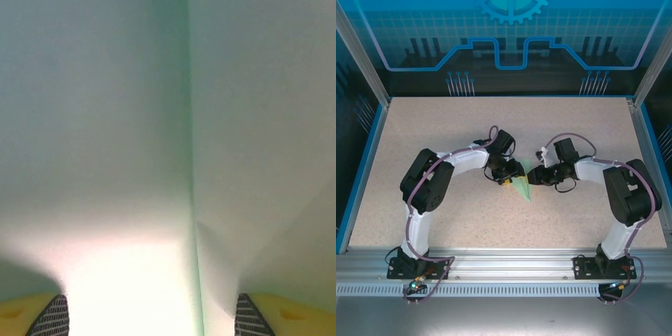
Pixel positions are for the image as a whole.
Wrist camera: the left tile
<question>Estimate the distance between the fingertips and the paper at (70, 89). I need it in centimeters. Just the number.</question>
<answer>5.4</answer>
